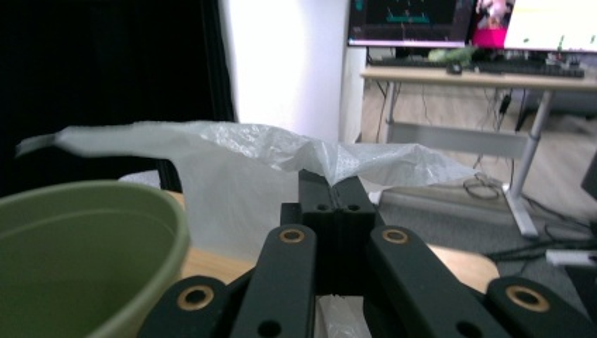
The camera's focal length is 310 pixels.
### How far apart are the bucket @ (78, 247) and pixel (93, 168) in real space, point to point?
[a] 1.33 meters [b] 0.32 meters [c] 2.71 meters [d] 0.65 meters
[a] 1.33 meters

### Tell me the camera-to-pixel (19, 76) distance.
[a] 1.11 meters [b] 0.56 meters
[a] 1.11 meters

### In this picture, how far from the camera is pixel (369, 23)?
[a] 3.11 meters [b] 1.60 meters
[b] 1.60 meters

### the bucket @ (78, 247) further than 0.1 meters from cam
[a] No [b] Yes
[b] Yes

